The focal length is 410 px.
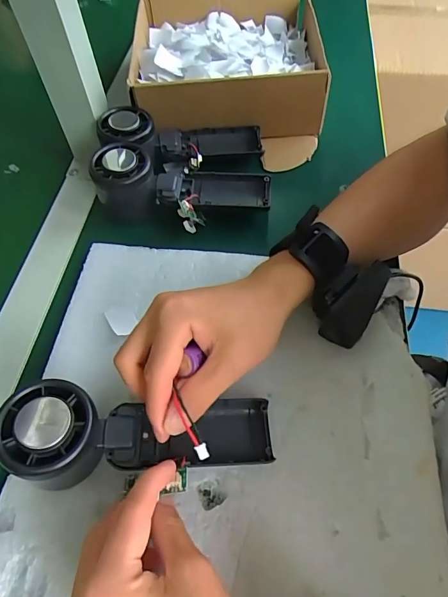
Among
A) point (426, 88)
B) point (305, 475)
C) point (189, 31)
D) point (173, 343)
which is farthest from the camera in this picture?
point (426, 88)

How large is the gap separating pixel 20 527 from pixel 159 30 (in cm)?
52.2

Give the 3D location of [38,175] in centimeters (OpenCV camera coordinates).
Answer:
(-21.2, -14.0, 46.3)

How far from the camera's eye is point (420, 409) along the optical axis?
0.282 metres

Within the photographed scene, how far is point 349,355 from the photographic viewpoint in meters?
0.304

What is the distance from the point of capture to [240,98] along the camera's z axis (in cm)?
41.4

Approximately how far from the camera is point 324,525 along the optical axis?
24.9 centimetres

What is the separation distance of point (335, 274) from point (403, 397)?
0.100 metres

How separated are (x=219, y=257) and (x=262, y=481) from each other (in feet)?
0.605

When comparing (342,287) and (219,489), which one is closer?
(219,489)

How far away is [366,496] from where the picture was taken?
257mm

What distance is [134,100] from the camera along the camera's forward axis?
0.414 m

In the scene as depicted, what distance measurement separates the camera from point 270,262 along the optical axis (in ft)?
0.997

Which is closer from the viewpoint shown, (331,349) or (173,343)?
(173,343)

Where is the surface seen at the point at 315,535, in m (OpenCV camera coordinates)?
(0.055, 0.143, 0.246)

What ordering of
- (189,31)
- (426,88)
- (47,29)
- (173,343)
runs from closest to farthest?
1. (173,343)
2. (47,29)
3. (189,31)
4. (426,88)

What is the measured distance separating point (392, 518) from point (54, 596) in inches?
8.08

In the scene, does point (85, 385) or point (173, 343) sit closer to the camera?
point (173, 343)

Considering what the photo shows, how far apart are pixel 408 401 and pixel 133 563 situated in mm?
203

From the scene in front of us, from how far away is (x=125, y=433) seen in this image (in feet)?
0.834

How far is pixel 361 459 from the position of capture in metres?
0.269

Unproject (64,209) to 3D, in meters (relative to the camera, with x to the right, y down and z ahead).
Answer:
(-0.164, -0.092, 0.419)

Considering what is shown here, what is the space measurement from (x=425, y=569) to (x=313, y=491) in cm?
7.3
